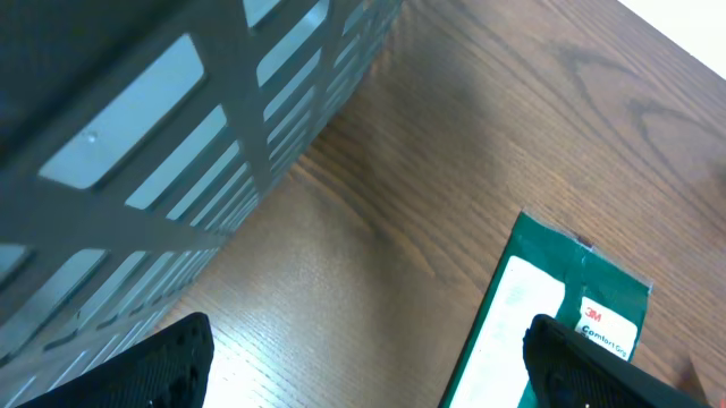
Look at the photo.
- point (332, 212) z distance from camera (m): 0.290
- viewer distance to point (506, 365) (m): 0.283
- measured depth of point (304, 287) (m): 0.277
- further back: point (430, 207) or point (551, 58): point (551, 58)
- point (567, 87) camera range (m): 0.350
